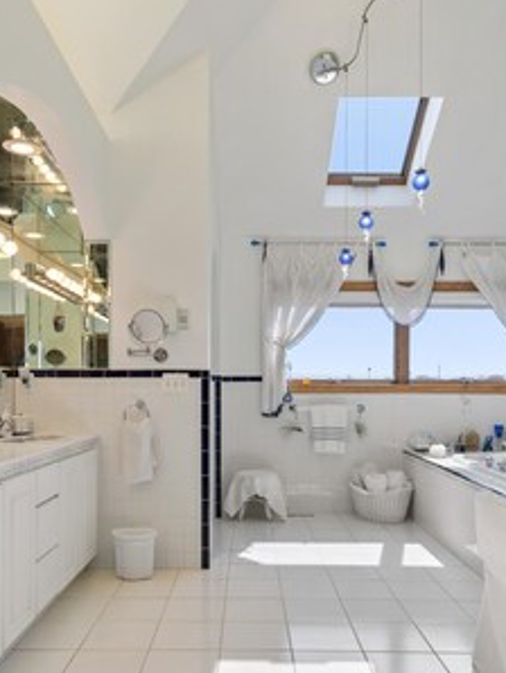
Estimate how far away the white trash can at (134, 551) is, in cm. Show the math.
Opposite edges: (134, 527), (134, 581)
Physical span ≈ 30.4 cm
Span in pixels = 581 - 527 = 54 px
Focal length ≈ 590 px
Depth = focal length · physical span / span in pixels = 590 · 30.4 / 54 = 332.1 cm
